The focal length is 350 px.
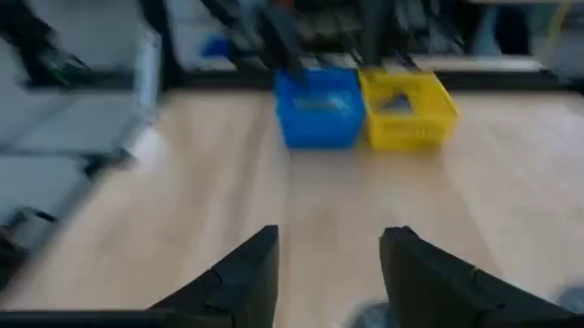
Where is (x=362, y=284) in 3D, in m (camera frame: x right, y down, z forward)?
(0.060, 0.102, 0.296)

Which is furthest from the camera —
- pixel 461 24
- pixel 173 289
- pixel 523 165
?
pixel 461 24

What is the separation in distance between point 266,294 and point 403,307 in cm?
3.5

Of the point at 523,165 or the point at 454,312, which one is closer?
the point at 454,312

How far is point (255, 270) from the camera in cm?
7.4

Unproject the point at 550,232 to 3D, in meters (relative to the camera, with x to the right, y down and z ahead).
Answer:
(0.251, 0.067, 0.339)

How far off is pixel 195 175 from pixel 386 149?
243 millimetres

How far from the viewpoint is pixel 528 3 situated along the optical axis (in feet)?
5.493

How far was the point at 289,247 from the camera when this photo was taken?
332 mm

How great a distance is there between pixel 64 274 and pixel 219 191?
0.165 meters

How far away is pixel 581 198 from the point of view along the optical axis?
0.380 metres

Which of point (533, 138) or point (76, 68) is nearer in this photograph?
point (533, 138)

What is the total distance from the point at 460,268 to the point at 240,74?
2.022ft

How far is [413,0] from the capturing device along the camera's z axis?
1.071 feet

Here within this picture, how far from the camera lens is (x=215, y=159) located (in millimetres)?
461

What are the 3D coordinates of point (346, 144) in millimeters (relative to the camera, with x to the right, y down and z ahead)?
(71, -25, 467)

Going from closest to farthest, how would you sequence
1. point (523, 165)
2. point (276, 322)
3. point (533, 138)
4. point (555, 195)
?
point (276, 322) < point (555, 195) < point (523, 165) < point (533, 138)

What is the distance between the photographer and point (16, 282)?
0.981ft

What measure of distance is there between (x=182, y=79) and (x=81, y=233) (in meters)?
0.354

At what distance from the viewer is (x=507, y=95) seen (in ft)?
1.996

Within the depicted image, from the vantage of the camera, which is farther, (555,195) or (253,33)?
(555,195)

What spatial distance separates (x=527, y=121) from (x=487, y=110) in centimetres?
5.8

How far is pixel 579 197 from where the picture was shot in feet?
1.252
